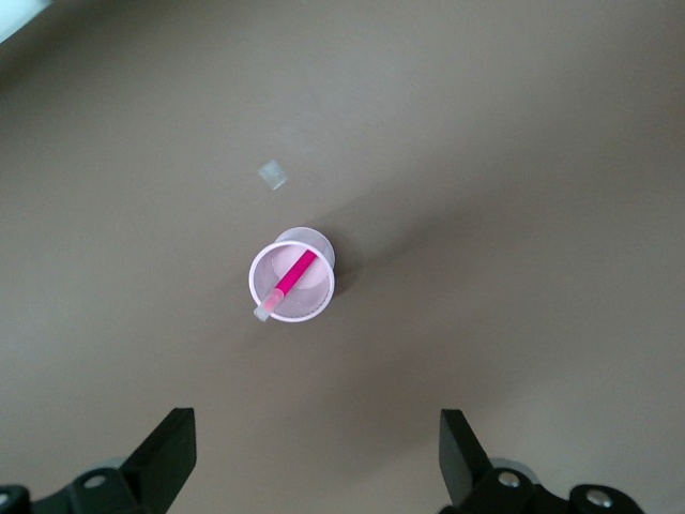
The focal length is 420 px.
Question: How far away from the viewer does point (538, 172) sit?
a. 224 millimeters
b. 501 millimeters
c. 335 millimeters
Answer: b. 501 millimeters

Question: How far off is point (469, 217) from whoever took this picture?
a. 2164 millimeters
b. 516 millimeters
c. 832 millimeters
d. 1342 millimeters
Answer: b. 516 millimeters

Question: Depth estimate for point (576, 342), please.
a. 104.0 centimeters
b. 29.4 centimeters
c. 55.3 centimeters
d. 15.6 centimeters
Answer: c. 55.3 centimeters

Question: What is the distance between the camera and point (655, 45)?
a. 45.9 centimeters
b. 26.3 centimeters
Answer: a. 45.9 centimeters

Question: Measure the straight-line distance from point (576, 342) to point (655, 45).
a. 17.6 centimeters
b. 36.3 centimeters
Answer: b. 36.3 centimeters

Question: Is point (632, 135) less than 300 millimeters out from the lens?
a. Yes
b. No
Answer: b. No

